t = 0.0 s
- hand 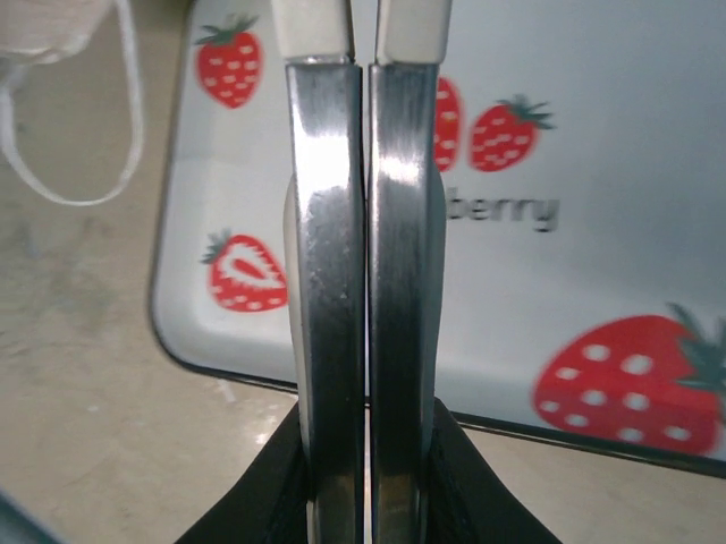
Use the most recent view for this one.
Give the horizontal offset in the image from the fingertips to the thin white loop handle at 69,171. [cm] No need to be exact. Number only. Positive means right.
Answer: -23
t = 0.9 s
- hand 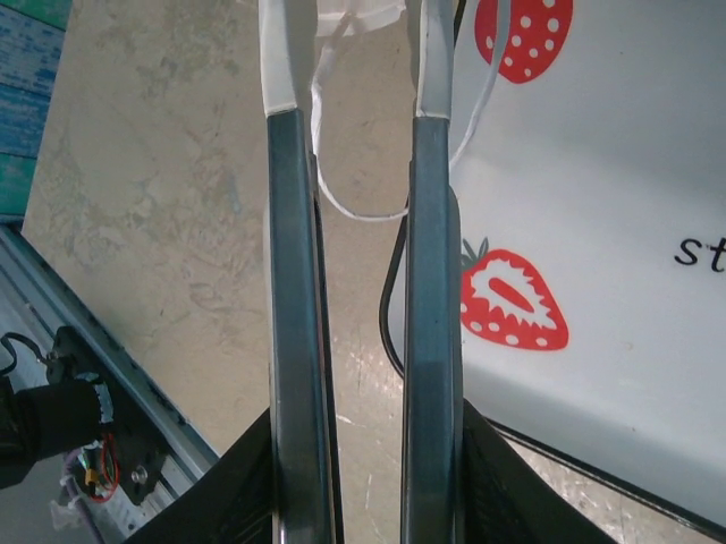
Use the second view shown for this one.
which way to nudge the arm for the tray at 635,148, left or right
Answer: right
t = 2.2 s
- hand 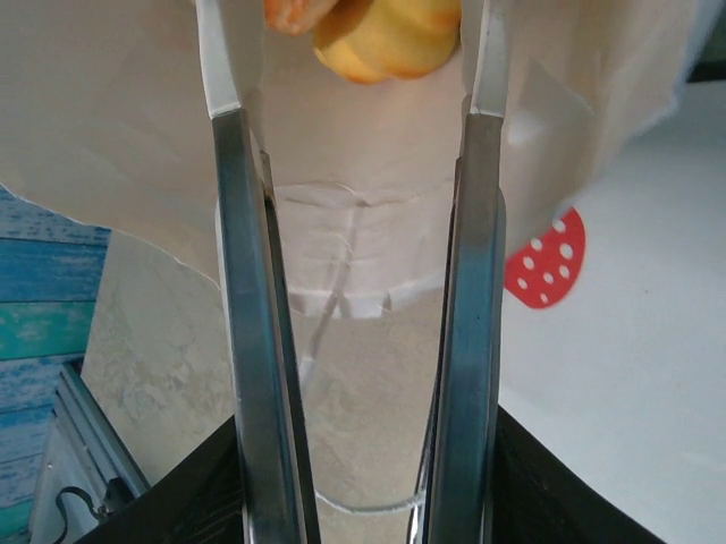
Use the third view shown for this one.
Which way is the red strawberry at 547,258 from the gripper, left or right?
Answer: right
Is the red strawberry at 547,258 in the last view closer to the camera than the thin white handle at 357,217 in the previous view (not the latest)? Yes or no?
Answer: yes
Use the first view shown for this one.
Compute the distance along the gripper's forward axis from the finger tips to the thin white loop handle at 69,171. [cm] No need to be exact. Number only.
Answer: 26
